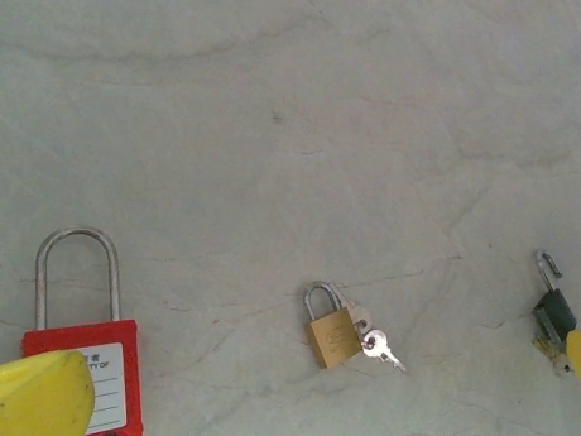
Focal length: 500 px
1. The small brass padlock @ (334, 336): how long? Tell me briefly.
Around 4.2 centimeters, longest side.
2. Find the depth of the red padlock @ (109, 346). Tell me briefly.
18.6 centimeters.
